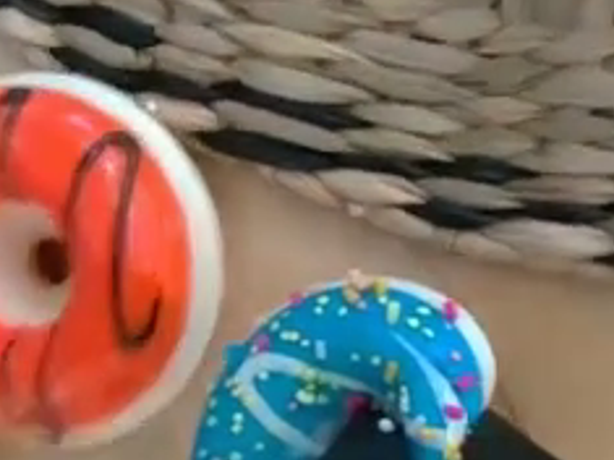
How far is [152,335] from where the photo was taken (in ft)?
0.36

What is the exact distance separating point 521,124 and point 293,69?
3.1cm

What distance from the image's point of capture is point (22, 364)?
11.2 centimetres

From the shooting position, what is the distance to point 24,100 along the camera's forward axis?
0.11m

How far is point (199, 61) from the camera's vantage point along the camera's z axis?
120mm

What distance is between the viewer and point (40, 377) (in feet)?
0.36

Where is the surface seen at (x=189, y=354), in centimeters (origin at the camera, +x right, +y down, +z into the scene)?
(-1.5, 1.6, 11.2)

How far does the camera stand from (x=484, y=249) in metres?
0.11

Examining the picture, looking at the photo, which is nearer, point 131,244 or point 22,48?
point 131,244

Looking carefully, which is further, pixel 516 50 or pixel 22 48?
pixel 22 48

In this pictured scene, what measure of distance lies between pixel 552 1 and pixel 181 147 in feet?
0.17

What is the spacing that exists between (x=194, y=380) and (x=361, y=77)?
0.05 meters

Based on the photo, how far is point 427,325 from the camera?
0.10 meters

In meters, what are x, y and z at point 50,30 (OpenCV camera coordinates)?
(-0.037, -0.028, 0.127)

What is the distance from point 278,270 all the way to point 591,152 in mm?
45

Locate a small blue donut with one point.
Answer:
[309,440]

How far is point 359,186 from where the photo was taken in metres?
0.11

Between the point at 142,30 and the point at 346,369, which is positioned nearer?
the point at 346,369
